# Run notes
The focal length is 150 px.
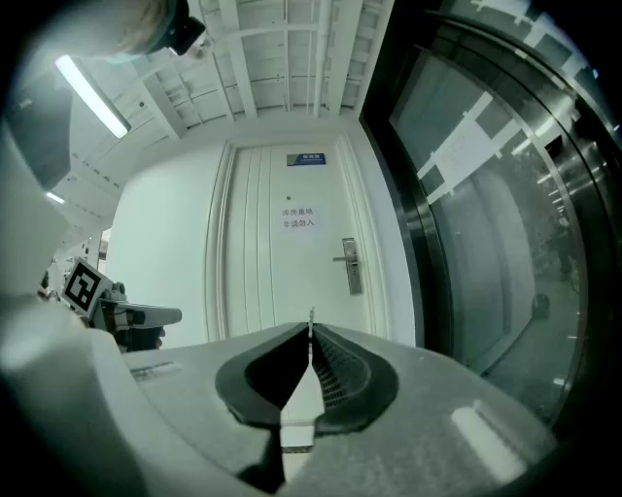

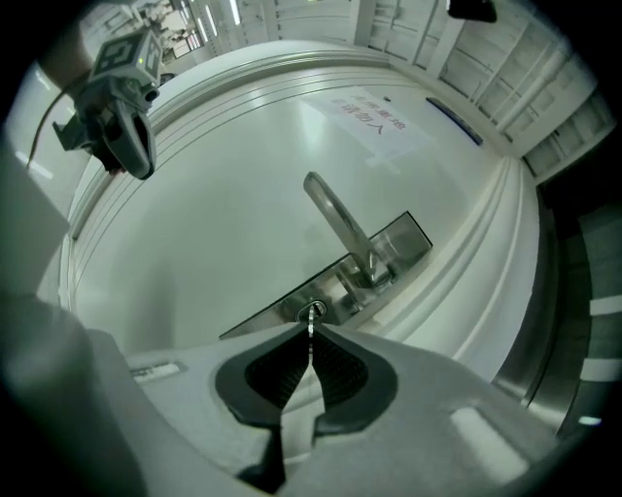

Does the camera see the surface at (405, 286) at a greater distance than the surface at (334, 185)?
No.
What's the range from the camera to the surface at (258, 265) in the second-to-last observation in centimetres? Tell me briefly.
I'd estimate 81.1 centimeters.
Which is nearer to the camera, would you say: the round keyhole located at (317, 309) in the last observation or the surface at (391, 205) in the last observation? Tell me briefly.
It looks like the round keyhole located at (317, 309) in the last observation is nearer.
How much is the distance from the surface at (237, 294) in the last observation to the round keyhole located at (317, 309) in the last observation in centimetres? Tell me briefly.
Roughly 10.6 centimeters.
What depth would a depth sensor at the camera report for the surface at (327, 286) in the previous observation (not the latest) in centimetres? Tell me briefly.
Depth: 80.0 centimeters.
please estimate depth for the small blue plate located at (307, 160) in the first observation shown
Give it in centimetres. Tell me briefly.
It's roughly 99.5 centimeters from the lens.
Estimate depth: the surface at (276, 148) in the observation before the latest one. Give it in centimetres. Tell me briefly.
It's 102.1 centimeters away.
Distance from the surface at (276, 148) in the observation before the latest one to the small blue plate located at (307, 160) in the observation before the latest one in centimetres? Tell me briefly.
29.1 centimeters
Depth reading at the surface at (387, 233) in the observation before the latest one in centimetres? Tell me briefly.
It's about 85.6 centimeters away.
